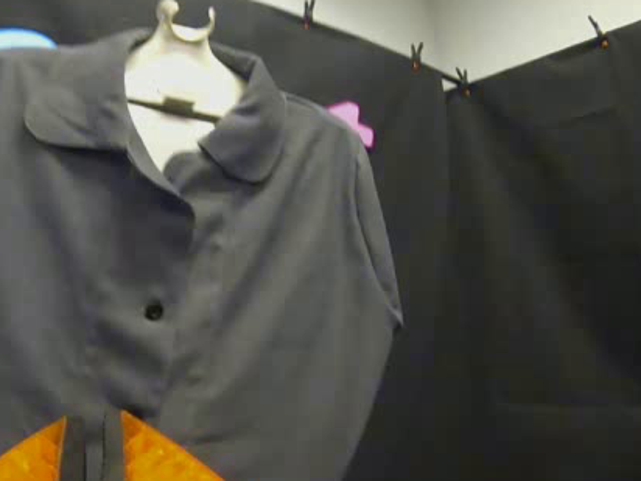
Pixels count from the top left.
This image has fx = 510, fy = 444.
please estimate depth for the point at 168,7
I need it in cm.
47.3 centimetres
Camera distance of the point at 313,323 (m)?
0.447 metres
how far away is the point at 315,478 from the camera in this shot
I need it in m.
0.415 metres
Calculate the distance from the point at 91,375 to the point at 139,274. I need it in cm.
9.8 centimetres
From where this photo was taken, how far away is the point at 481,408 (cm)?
124.4 centimetres
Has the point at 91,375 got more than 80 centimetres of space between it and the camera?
no
